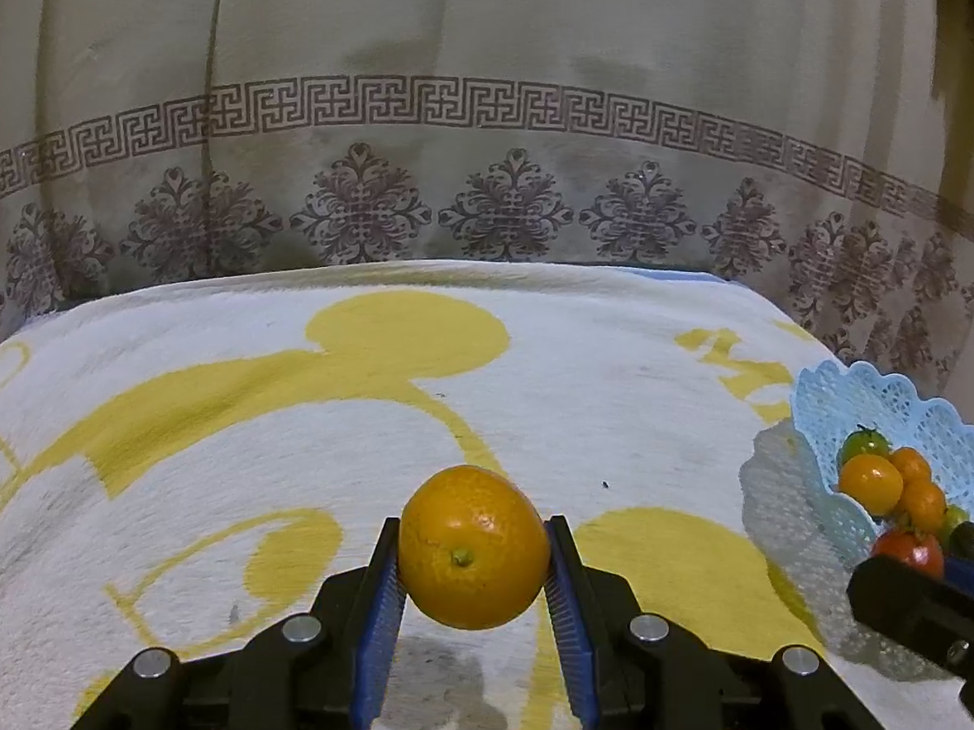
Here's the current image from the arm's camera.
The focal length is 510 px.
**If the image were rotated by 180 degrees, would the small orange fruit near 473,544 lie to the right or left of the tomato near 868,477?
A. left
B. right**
B

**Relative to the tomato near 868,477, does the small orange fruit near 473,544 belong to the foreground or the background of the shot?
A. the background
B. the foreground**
B

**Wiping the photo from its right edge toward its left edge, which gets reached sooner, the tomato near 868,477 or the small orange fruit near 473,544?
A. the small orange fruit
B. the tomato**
B

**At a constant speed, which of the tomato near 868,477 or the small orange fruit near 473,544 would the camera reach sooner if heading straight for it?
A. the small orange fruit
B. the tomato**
A

